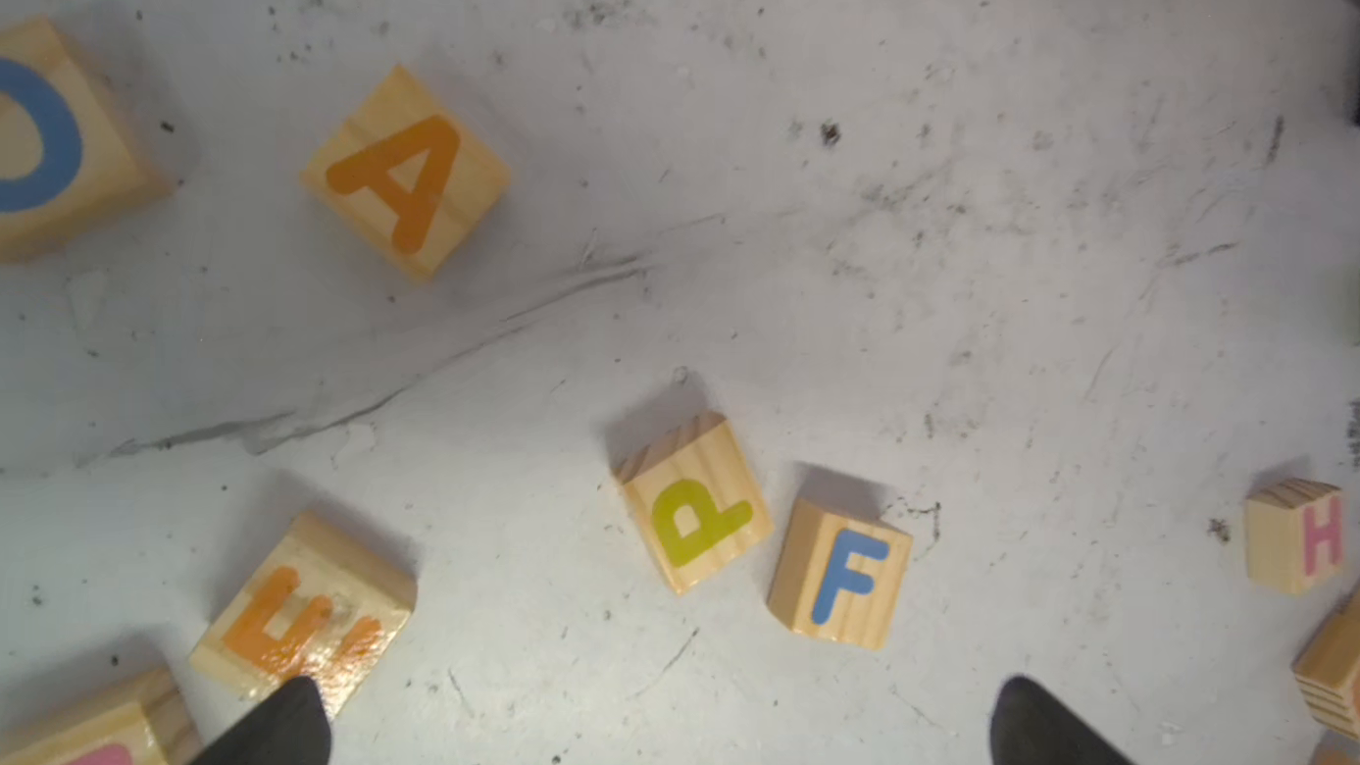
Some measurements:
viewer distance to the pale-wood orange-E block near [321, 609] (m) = 0.13
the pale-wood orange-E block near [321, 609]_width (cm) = 3
